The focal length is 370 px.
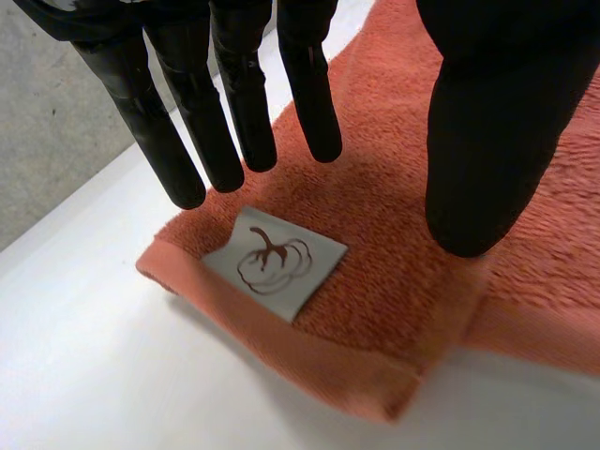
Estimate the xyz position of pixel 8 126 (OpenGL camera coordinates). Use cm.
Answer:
(-40.0, 14.0, -50.0)

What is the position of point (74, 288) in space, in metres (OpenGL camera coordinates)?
(-0.217, -0.058, -0.350)

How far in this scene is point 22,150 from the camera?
51.5 centimetres

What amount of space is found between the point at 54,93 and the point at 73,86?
2.6 centimetres

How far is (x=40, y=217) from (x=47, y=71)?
208 millimetres

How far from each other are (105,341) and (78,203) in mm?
293

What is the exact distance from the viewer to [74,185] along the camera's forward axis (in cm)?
56.0

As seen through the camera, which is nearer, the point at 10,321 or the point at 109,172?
the point at 10,321

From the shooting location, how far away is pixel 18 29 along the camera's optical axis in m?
0.478

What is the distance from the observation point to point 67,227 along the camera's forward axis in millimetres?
450

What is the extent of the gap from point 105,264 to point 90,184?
24.4cm

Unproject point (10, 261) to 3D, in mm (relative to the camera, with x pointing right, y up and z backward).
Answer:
(-363, -41, -456)

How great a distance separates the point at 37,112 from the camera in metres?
0.512

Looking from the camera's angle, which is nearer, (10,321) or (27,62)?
(10,321)

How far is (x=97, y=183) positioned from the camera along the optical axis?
52.9 centimetres

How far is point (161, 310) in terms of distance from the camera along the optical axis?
0.287m

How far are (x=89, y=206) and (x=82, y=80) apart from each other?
198 millimetres

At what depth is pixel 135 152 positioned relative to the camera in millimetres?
547

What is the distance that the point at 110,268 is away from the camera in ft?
1.152

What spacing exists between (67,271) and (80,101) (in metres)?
0.292
